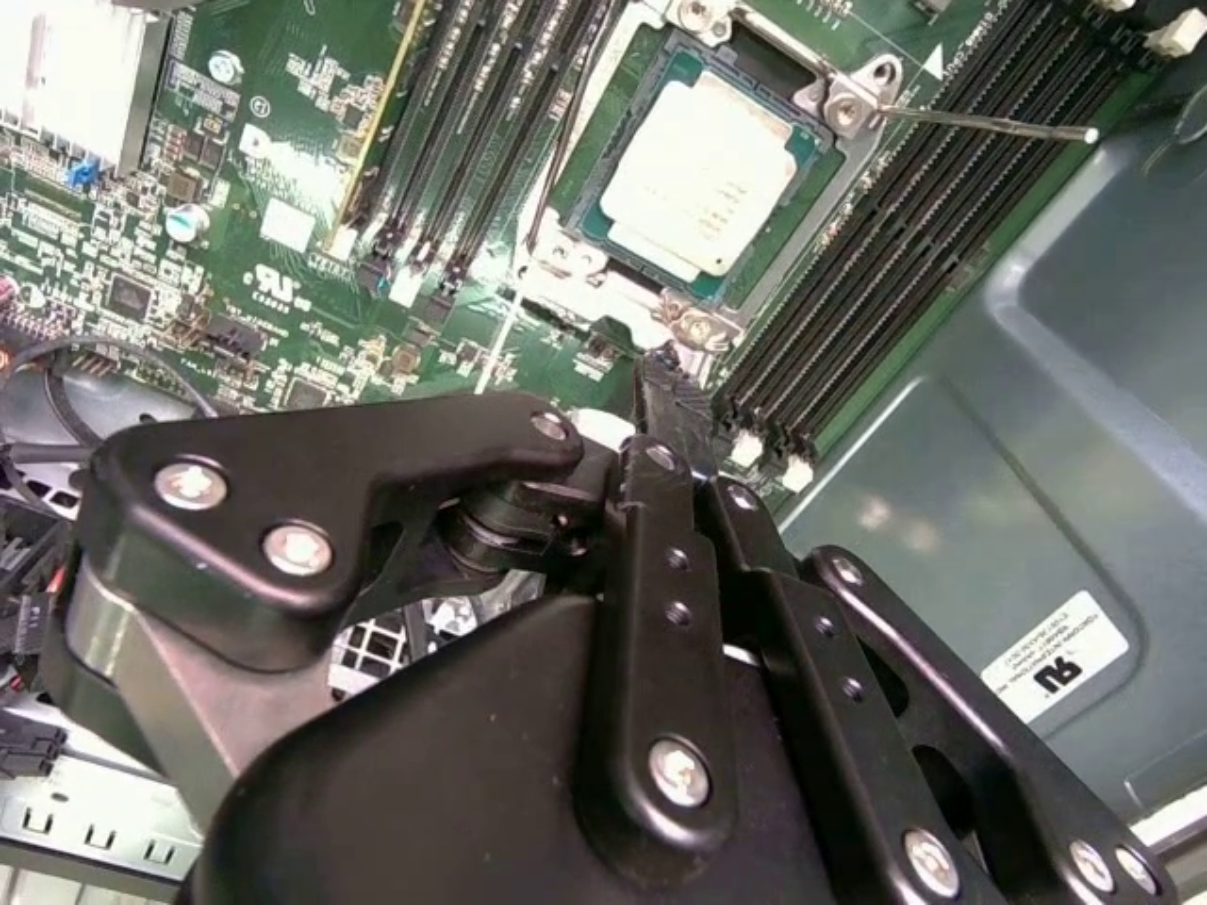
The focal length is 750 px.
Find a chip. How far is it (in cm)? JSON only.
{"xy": [708, 168], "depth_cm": 19.8}
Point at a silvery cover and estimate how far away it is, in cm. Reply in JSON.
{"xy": [847, 89], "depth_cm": 19.0}
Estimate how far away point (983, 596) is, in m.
0.18
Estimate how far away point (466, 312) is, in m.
0.23
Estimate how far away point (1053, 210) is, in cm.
21.1
